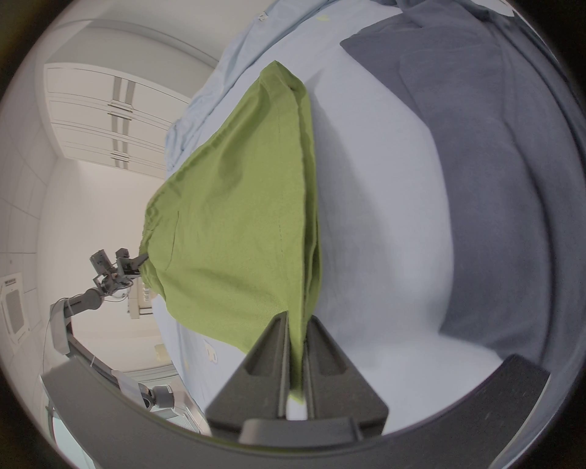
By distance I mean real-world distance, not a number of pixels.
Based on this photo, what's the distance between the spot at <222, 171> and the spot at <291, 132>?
Roughly 0.101 meters in a straight line.
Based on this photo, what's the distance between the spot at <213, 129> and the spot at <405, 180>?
Roughly 0.416 meters in a straight line.
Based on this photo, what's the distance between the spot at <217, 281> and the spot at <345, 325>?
Roughly 0.143 meters in a straight line.
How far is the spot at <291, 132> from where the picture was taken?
That's 0.114 meters.
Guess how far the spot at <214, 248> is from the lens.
The depth is 0.176 meters.
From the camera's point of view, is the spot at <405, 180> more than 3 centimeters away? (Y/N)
Y
